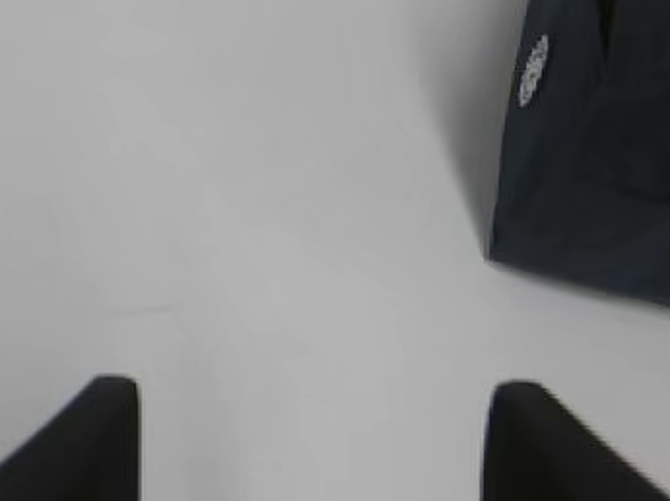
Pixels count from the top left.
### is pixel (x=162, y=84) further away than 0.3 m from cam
yes

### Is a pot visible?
no

